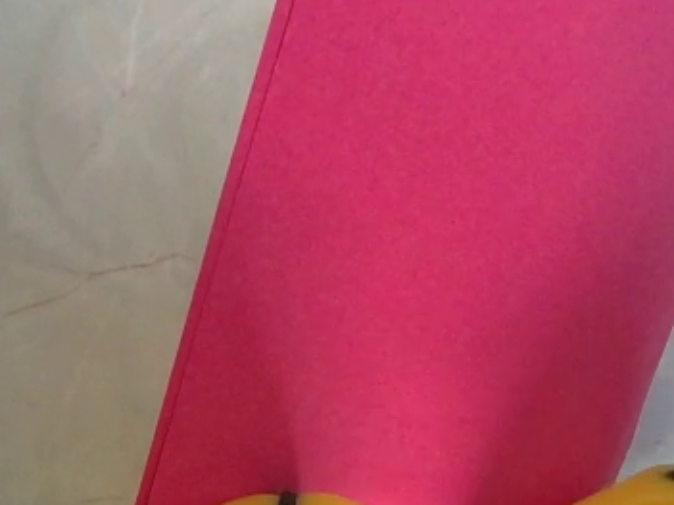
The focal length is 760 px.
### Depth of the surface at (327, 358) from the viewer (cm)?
The surface at (327, 358) is at a depth of 8.3 centimeters.

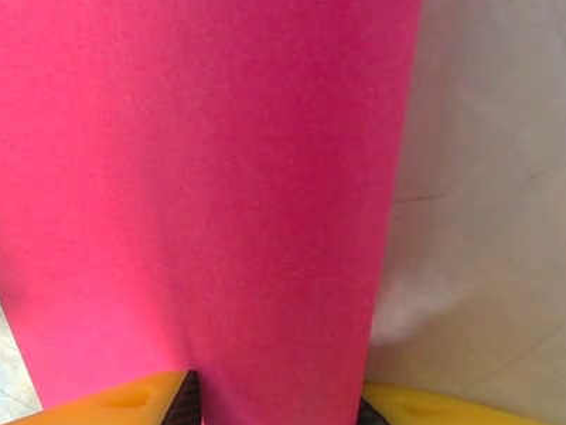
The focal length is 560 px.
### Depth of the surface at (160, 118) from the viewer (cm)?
The surface at (160, 118) is at a depth of 7.0 centimeters.

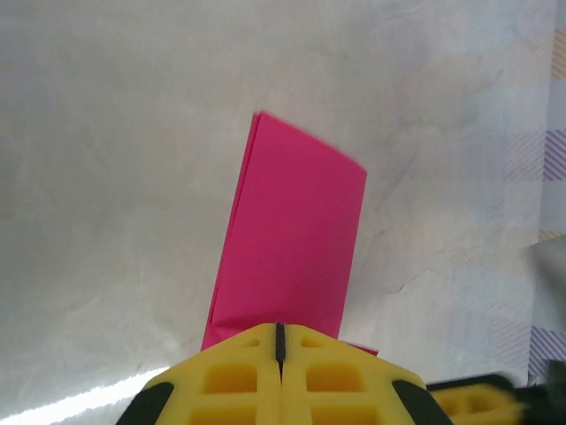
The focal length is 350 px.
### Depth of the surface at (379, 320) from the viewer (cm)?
The surface at (379, 320) is at a depth of 24.7 centimeters.

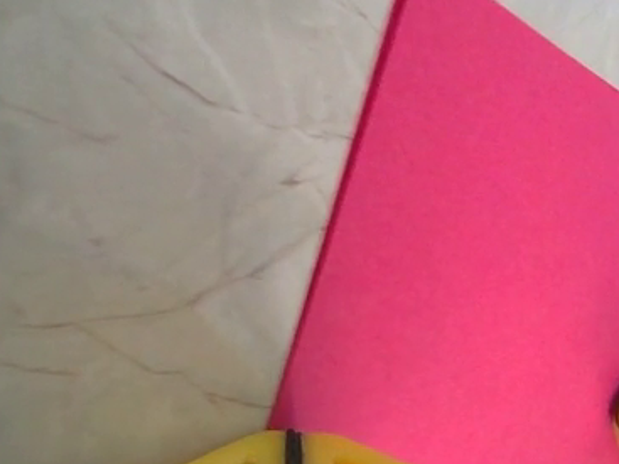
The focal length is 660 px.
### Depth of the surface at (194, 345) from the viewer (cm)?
The surface at (194, 345) is at a depth of 8.0 centimeters.

